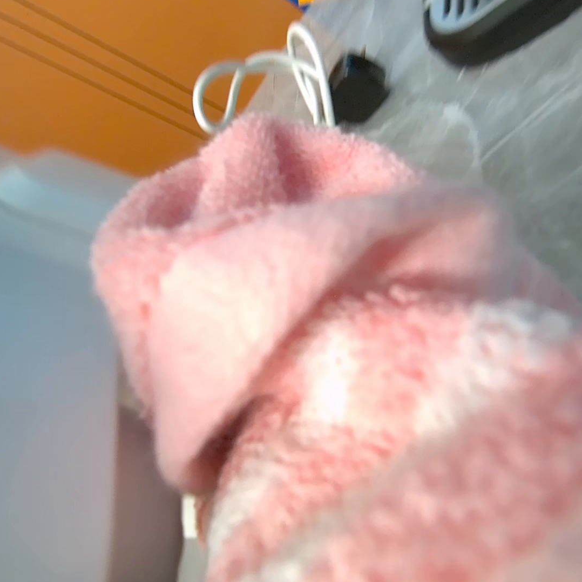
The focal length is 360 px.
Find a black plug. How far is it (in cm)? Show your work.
Pixel: (360, 91)
Edges: (331, 92), (385, 82)
Span in the image = sqrt((385 - 331)**2 + (92 - 82)**2) = 55 px
Actual span ~ 4.4 cm
Depth = focal length * actual span / span in the image = 360 * 4.4 / 55 = 28.8 cm
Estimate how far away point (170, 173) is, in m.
0.07
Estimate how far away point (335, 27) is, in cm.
41.8
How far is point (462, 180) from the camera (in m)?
0.21
